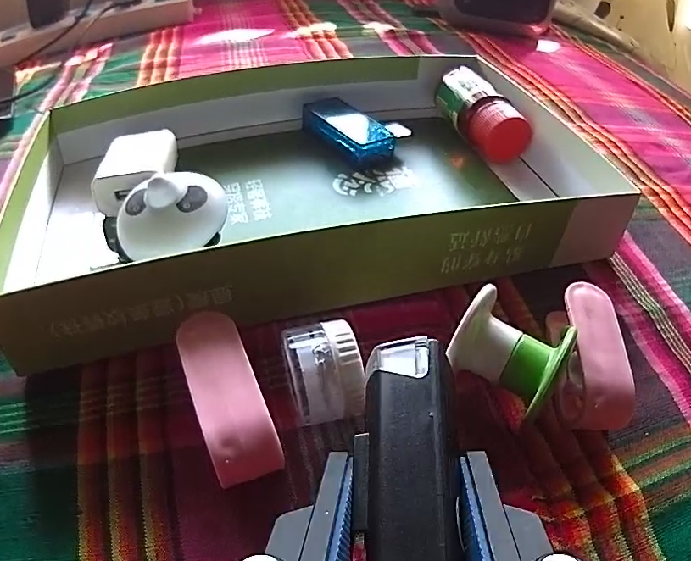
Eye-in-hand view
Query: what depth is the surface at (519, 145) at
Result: 24.7 cm.
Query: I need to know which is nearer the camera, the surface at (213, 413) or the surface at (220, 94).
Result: The surface at (213, 413).
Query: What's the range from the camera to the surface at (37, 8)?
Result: 40.9 cm.
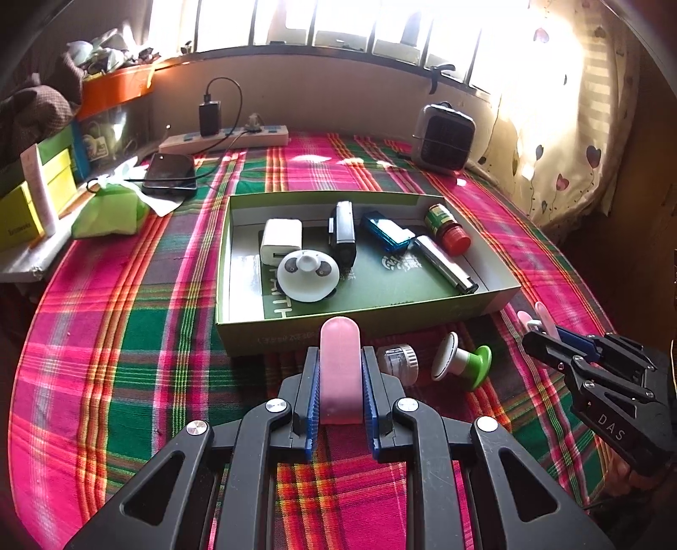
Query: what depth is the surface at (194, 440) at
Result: 5.8 cm.
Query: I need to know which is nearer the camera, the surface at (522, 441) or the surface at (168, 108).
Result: The surface at (522, 441).
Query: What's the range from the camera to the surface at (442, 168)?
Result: 44.3 cm.
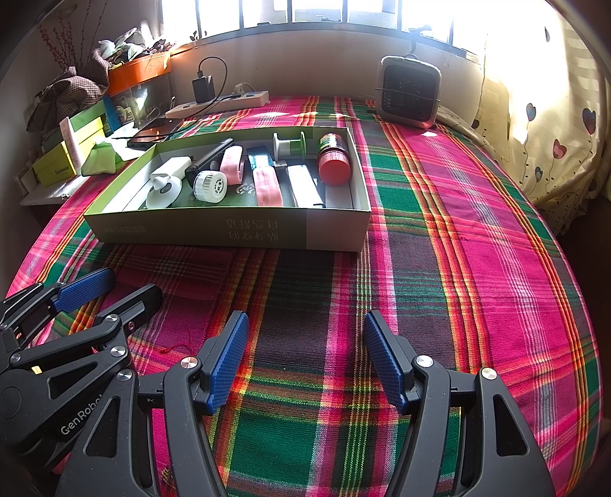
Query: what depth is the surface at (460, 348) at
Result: 10.8 cm.
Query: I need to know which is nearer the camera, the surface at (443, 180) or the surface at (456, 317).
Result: The surface at (456, 317).
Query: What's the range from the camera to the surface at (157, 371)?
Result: 10.3 cm.
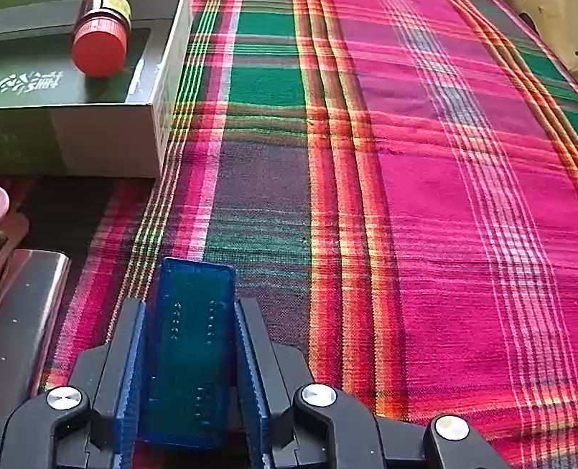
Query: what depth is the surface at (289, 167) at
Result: 17.7 cm.
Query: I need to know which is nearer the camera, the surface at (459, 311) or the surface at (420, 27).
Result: The surface at (459, 311).
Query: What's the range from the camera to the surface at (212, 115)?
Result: 19.3 cm.
